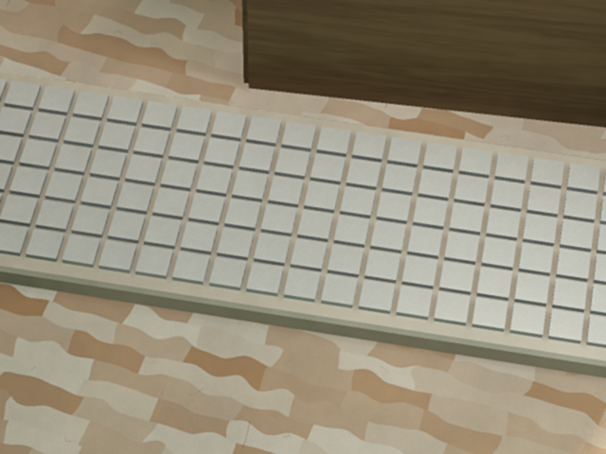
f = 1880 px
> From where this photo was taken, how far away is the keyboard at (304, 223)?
96.7 centimeters
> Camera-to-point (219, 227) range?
96.9 centimeters
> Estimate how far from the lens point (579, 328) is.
93.0 centimeters
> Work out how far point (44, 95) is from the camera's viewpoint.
101.7 centimeters
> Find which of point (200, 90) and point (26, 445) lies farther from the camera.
Point (200, 90)
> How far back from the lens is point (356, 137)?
100.2 centimeters
